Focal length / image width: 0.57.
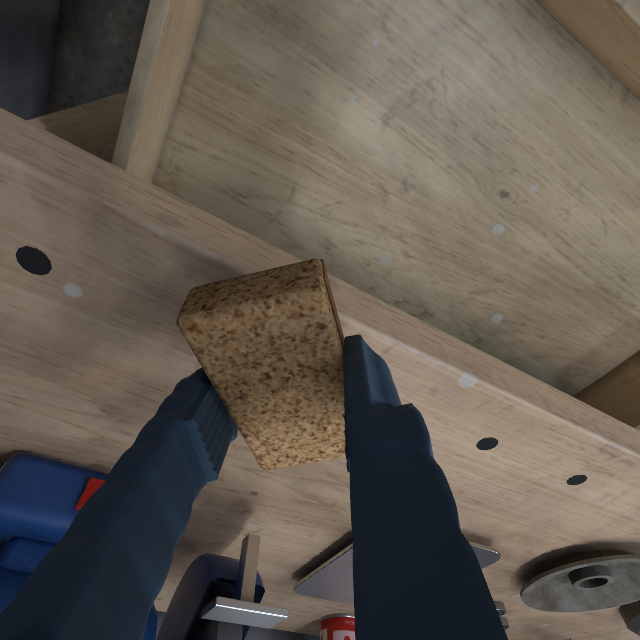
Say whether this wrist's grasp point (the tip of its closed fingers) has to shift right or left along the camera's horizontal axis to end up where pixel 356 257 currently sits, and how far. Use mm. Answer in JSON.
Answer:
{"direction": "right", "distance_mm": 24}

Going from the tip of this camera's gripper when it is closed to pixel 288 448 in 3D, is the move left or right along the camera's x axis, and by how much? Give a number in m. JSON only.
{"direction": "left", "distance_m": 0.031}

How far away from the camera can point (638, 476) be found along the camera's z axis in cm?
36.4

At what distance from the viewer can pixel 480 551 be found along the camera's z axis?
41.9cm

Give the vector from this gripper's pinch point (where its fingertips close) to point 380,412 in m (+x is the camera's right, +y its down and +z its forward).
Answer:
(0.004, 0.003, -0.078)

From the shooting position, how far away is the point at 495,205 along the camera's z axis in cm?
36.4

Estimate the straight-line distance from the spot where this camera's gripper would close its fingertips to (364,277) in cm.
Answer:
23.2

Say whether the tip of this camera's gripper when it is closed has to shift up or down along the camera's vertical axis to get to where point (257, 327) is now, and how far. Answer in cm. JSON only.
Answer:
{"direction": "up", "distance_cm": 2.2}

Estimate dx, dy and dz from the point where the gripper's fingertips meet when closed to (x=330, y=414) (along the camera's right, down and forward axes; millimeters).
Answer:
(-9, 21, -6)

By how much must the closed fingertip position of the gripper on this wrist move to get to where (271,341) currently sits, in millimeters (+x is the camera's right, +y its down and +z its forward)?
(-35, -16, -34)

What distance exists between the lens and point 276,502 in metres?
0.39

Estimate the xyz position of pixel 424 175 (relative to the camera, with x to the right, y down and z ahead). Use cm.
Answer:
(9.6, -13.3, 34.6)

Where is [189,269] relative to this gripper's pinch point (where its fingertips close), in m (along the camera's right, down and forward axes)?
(-0.091, -0.055, 0.030)

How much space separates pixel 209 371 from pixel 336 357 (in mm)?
56

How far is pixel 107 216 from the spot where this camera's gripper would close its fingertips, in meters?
0.15

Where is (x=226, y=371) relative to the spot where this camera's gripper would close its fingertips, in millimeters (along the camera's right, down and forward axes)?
(-56, -2, -25)

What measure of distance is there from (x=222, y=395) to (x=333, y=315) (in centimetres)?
6.4

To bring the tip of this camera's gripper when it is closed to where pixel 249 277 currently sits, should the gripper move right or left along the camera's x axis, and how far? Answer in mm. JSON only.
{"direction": "left", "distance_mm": 45}

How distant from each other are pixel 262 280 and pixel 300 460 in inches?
4.18

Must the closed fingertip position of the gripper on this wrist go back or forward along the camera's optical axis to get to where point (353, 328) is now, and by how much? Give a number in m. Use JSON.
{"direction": "forward", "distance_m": 0.058}
